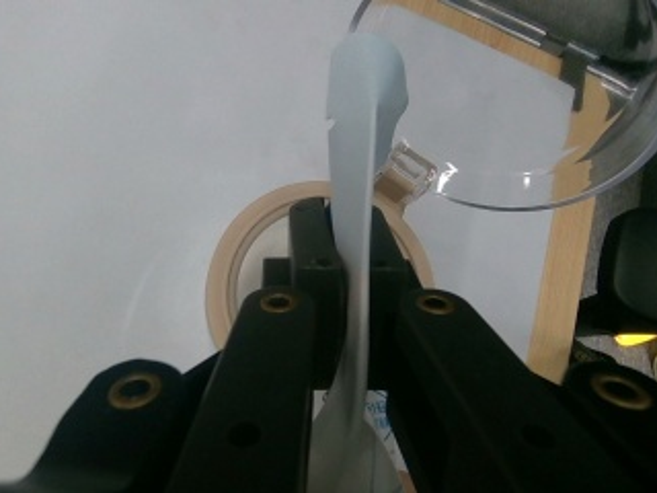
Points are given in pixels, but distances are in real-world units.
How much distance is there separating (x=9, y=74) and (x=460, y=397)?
27.9 cm

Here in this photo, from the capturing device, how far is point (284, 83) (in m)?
0.271

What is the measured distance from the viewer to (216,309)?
0.476 ft

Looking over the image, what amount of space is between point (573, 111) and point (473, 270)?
0.499ft

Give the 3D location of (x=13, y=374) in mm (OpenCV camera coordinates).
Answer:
(-151, 62, 202)

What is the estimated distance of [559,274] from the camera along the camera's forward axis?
0.992 feet

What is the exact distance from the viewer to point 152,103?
0.246m

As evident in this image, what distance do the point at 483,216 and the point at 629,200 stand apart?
1.174 meters

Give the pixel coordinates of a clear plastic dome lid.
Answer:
(534, 124)

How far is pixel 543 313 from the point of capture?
0.292 meters

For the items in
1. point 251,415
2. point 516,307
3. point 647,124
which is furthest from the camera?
point 516,307

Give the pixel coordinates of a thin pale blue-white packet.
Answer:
[364,124]

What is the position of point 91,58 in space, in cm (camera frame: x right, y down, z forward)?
(-13.4, -10.7, 24.2)

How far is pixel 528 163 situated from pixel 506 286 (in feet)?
0.290

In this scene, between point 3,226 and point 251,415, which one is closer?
point 251,415

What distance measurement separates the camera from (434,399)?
6.4cm

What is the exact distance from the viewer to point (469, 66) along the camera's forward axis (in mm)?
316

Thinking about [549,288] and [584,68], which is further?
[584,68]

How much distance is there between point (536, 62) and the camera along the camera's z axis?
1.094 ft
